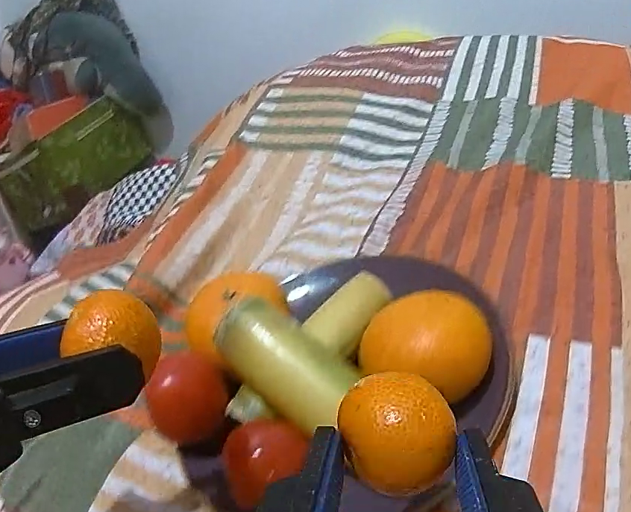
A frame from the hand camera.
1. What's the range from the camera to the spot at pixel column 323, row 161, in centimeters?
I'd say 44.1 cm.
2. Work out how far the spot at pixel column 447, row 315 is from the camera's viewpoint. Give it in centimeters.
20.0 cm, roughly.
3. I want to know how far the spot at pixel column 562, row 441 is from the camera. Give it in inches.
Maybe 6.8 in.
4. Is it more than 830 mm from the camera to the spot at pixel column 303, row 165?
no
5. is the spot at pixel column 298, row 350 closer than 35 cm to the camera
yes
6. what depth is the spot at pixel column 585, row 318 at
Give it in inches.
The camera is 8.9 in from the spot at pixel column 585, row 318.
